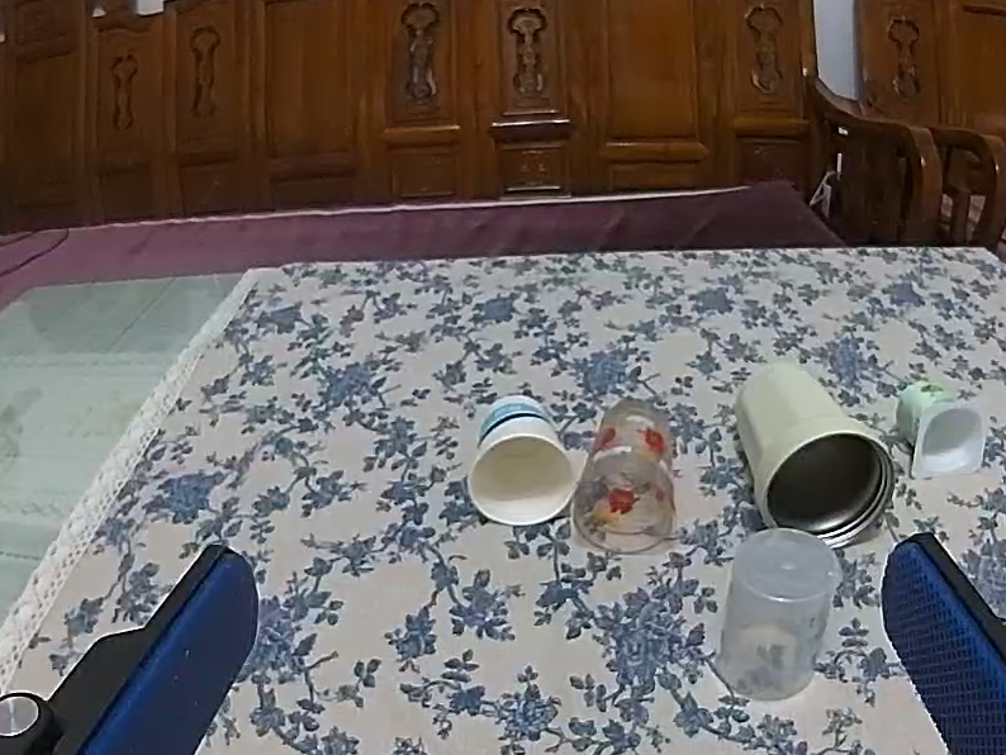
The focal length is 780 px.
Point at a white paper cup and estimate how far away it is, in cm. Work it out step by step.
Position in the image: (521, 465)
Opposite edges: (475, 450), (575, 474)
Span in pixels = sqrt((575 - 475)**2 + (474 - 450)**2) = 103 px
Real span ~ 6.9 cm
Distance = focal length * real span / span in pixels = 780 * 6.9 / 103 = 52.3 cm
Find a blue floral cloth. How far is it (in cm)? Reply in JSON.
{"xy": [575, 735], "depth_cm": 36.7}
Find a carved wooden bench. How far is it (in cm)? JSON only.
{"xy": [449, 101], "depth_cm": 153.8}
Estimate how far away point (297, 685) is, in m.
0.388
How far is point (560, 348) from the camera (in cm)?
74.9
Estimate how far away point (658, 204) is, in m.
1.479
